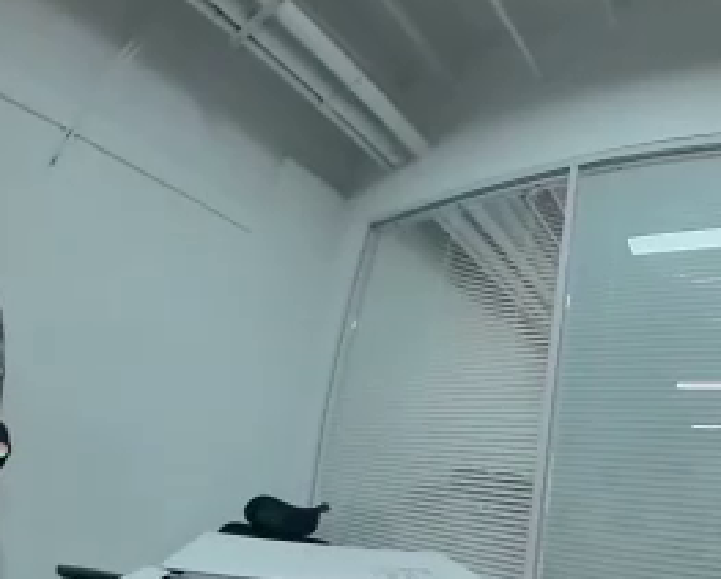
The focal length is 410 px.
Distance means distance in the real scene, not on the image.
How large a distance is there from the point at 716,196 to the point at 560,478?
3.698ft

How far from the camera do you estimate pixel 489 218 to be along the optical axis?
1.877 m

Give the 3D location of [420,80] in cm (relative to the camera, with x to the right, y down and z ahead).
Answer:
(31.9, -146.9, 304.9)

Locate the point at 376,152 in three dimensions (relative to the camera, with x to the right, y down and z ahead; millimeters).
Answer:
(63, -774, 2555)

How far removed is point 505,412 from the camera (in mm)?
1317

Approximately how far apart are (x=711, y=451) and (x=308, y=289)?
2116 millimetres

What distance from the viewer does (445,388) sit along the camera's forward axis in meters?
1.583

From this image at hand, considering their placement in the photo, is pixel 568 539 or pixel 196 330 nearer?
pixel 568 539

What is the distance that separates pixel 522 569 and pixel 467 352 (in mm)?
844

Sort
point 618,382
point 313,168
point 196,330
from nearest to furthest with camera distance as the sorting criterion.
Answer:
1. point 618,382
2. point 196,330
3. point 313,168

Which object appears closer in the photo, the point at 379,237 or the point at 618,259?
the point at 618,259

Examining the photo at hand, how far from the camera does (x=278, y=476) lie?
2.033 metres

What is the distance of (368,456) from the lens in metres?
1.745

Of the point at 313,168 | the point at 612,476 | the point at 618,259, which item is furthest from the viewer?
the point at 313,168

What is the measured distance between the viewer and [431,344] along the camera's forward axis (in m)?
1.756

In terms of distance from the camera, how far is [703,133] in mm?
1267

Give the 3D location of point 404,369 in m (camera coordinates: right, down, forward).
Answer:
(0.176, 0.333, 1.815)

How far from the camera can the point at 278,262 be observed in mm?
2405

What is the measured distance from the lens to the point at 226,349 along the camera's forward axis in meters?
2.091

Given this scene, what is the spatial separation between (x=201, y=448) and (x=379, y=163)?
69.63 inches

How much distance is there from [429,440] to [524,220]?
38.73 inches

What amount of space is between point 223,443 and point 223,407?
0.523ft
